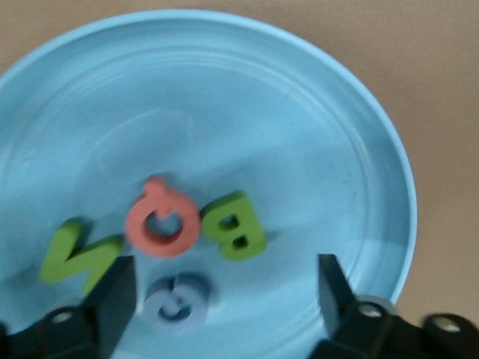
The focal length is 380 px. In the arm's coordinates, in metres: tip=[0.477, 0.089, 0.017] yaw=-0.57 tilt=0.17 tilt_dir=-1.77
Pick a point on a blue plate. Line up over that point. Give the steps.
Blue plate: at (230, 111)
Spot straight below the gripper: (225, 251)
Error right in the picture ≈ 0.005 m
Error up in the picture ≈ 0.065 m
Picture right, in the arm's axes = (cos(yaw), sin(yaw)) = (cos(-0.57), sin(-0.57)) = (0.842, -0.540)
Picture up, in the arm's axes = (-sin(yaw), cos(yaw)) = (0.540, 0.842)
Move = error right · picture right + error up · picture up = 0.005 · (0.842, -0.540) + 0.065 · (0.540, 0.842) = (0.039, 0.052) m
Target = tip + move = (0.477, 0.089) + (0.039, 0.052) = (0.516, 0.141) m
Length of the move = √(0.039² + 0.052²) = 0.065 m
Already lined up (within 0.02 m)? 0.065 ≥ 0.02, so no
